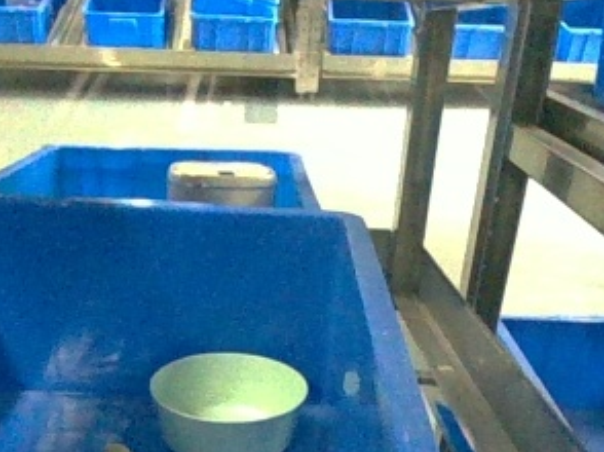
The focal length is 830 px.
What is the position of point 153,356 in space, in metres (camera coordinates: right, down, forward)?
(-0.124, 0.109, 0.676)

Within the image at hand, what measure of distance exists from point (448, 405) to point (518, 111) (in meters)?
0.369

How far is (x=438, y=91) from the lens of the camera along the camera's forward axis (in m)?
0.992

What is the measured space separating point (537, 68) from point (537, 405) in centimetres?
42.8

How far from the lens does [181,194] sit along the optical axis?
3.165 ft

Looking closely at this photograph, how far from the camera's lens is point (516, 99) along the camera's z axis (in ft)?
3.109

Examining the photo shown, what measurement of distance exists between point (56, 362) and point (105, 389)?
0.047m

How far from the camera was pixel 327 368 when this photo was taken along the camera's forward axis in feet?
2.187

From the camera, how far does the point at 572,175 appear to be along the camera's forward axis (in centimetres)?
79.9

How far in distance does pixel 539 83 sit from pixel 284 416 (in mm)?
550

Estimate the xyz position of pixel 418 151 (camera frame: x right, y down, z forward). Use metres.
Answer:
(0.142, -0.090, 1.020)

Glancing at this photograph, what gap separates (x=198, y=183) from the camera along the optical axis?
952 millimetres

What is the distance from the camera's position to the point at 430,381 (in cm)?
82.2

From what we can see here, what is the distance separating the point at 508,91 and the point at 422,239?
211 millimetres

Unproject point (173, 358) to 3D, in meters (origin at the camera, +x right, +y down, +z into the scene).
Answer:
(-0.107, 0.111, 0.676)

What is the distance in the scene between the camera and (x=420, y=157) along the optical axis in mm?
1024

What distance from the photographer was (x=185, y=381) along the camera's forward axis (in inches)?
25.12
